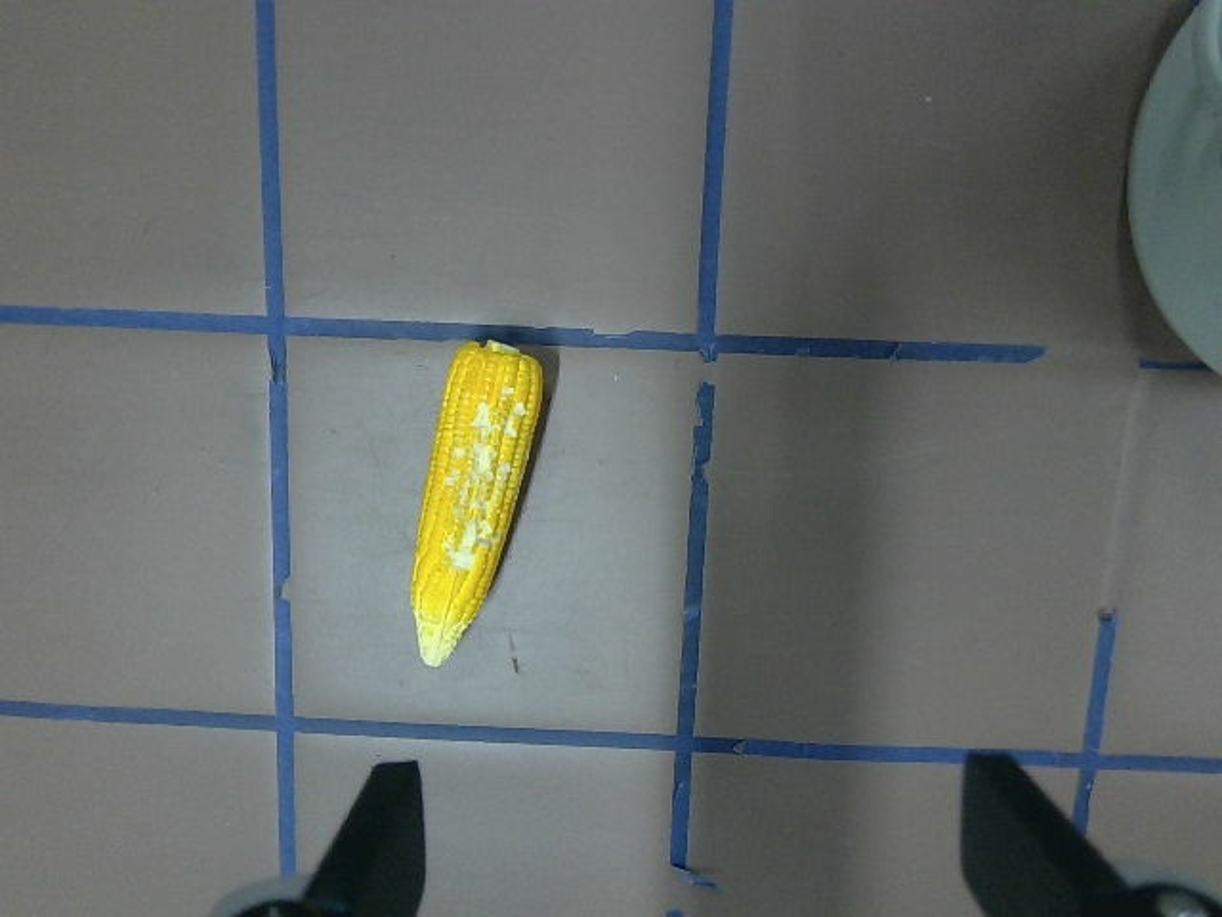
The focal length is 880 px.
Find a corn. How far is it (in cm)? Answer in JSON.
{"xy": [493, 386], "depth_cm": 45.3}
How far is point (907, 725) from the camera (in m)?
0.526
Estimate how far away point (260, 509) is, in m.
0.513
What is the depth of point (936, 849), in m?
0.540
